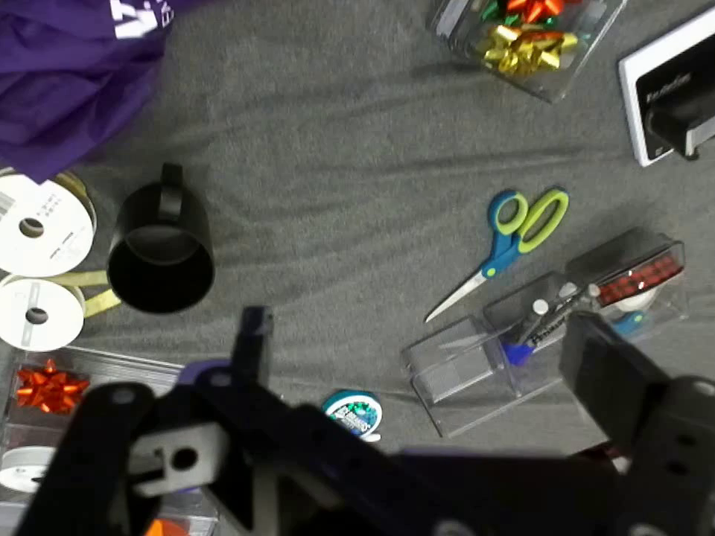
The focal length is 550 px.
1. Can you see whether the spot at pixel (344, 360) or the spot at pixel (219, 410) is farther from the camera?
spot at pixel (344, 360)
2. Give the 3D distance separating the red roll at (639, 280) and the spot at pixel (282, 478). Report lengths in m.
0.593
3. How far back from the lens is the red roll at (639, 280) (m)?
0.598
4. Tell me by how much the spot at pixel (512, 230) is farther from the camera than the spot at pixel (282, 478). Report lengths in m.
0.521
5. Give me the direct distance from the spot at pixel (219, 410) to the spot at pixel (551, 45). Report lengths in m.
0.386
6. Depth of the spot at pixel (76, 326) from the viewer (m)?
0.513
